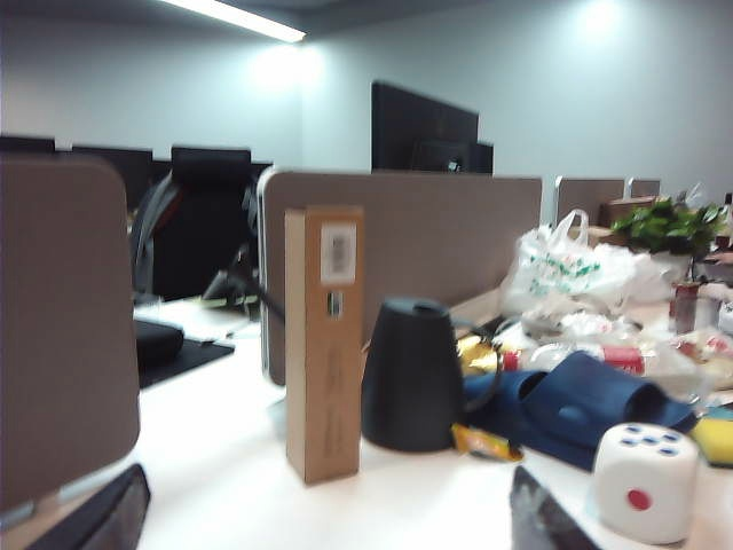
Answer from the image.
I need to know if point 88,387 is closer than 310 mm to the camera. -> No.
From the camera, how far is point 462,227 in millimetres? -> 1122
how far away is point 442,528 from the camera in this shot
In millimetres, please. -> 504
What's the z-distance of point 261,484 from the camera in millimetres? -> 579
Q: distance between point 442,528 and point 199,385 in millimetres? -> 508
